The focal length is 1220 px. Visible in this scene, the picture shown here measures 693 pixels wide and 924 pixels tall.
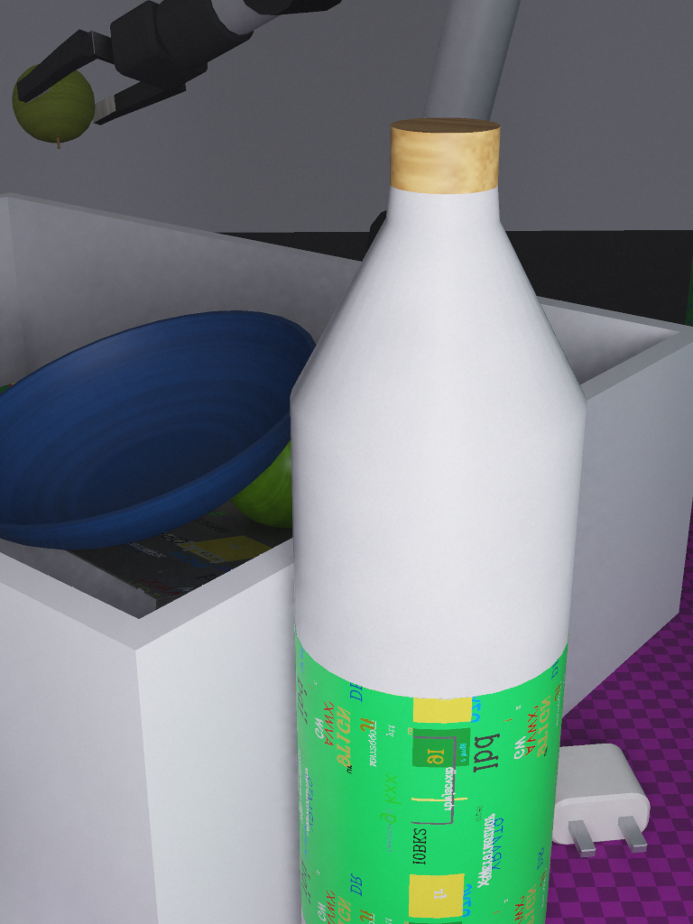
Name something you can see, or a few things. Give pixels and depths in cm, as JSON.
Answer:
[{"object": "bowl", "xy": [146, 428], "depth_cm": 62.9}]

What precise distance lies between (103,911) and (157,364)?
0.307m

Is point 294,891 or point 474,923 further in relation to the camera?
point 294,891

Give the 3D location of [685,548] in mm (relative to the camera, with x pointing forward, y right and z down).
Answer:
(686, 191, 49)

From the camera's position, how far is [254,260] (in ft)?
2.681

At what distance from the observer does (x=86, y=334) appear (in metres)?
0.960

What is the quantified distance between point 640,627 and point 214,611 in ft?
1.156

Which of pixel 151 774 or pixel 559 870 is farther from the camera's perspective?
pixel 559 870

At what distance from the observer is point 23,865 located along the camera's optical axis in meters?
0.444

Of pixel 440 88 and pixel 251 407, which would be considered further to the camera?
pixel 440 88

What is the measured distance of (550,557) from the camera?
0.350 metres

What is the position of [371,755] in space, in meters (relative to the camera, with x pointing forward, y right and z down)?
(0.367, 0.007, 0.089)

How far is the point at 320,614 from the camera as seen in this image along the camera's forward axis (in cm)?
36.2

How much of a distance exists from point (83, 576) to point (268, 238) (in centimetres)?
447.8

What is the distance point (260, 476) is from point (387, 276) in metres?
0.277

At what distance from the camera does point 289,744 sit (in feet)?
1.401

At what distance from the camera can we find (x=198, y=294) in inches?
33.98

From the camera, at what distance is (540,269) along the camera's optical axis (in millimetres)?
4460
